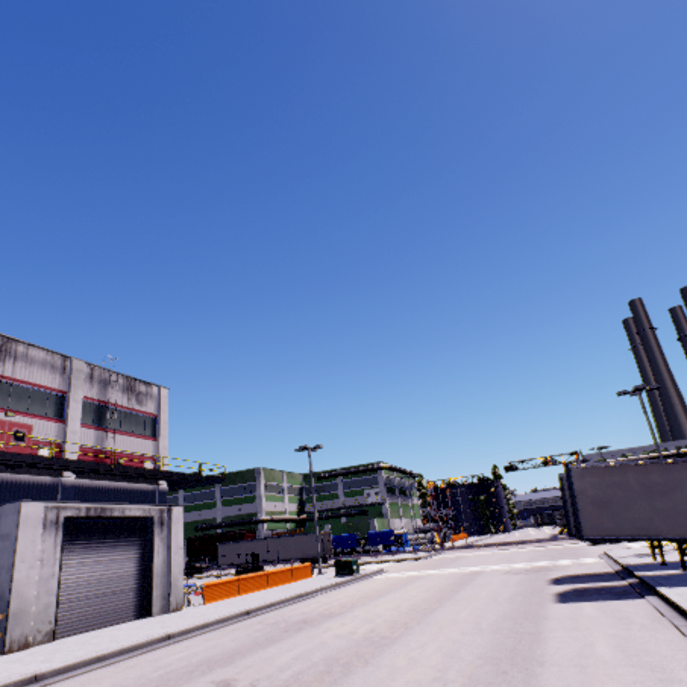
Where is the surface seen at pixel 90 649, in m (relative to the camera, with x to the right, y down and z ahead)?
(-8.02, 9.68, 14.62)

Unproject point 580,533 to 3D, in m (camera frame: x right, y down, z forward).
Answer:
(8.83, 7.20, 18.69)

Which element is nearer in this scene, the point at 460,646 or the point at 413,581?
the point at 460,646

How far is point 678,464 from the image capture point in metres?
18.3

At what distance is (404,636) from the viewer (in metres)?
13.6

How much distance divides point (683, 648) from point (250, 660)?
32.2ft

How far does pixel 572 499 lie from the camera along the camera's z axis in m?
19.2

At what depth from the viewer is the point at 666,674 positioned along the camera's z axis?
8600mm

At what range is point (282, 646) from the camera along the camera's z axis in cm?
1374

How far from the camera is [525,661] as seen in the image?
10.1m

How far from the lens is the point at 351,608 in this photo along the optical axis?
19.9 meters

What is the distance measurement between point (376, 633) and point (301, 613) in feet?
22.1

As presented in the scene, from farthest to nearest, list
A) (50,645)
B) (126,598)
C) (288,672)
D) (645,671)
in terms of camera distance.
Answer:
(126,598) > (50,645) > (288,672) > (645,671)

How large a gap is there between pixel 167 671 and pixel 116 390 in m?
24.4

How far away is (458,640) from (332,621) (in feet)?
20.9

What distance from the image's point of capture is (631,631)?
11786mm

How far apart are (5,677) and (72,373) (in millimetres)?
20818

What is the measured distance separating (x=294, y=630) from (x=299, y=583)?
55.5 ft

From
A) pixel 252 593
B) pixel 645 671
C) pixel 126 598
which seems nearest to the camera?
pixel 645 671

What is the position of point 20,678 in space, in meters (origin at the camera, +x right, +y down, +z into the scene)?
(-8.11, 8.41, 11.49)

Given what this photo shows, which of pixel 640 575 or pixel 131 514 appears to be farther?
pixel 131 514

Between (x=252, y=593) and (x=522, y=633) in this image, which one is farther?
(x=252, y=593)

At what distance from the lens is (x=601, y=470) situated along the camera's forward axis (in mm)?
19076
